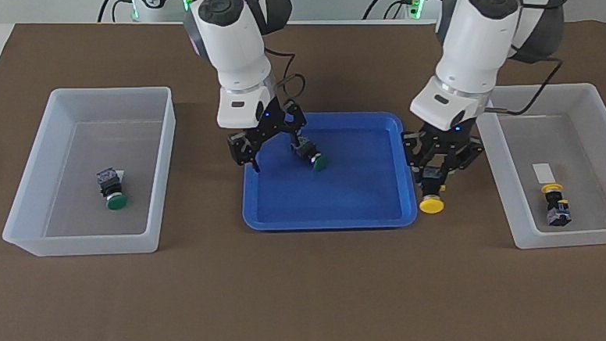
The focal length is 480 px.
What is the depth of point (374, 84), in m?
1.14
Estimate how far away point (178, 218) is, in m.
0.92
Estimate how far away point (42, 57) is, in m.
1.16
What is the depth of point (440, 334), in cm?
81.2
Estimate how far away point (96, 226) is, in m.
0.91
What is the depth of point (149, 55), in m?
1.17
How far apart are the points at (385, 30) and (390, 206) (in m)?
0.50
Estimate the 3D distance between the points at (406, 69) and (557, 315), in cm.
59.9
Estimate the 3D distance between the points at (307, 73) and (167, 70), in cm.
33.3
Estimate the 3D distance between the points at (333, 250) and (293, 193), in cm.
14.0
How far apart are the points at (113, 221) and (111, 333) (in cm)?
20.2
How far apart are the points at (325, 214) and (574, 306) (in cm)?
46.8
